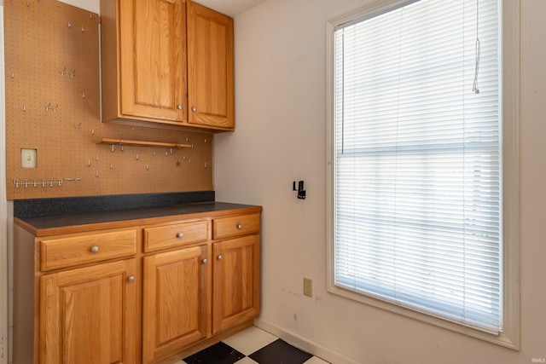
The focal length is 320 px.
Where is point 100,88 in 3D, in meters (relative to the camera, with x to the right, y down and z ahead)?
(-1.13, -0.61, 2.12)

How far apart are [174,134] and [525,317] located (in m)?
2.31

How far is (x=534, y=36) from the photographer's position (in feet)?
4.08

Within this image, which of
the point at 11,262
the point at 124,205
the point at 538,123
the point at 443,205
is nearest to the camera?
the point at 538,123

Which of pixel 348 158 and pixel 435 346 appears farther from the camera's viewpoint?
pixel 348 158

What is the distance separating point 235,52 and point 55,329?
6.87 ft

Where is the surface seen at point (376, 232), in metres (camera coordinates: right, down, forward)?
(0.55, 0.27, 1.73)

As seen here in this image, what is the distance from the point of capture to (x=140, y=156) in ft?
7.59

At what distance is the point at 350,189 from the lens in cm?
183

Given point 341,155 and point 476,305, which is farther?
point 341,155

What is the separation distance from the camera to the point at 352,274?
1.83m

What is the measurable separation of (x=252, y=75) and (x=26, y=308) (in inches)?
76.2

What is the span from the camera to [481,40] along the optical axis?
1.37m

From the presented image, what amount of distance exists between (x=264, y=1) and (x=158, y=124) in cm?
114

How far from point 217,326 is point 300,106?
1.49 metres

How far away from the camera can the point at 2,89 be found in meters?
1.76

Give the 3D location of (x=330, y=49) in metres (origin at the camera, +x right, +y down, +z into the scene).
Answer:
(0.34, -0.77, 1.89)

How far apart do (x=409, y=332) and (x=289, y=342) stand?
0.84 metres

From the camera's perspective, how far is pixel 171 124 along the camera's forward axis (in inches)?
85.6

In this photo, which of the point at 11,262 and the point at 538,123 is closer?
the point at 538,123

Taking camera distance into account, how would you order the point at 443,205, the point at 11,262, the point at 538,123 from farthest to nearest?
the point at 11,262, the point at 443,205, the point at 538,123

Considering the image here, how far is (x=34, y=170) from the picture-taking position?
1.88m

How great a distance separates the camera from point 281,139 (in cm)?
218
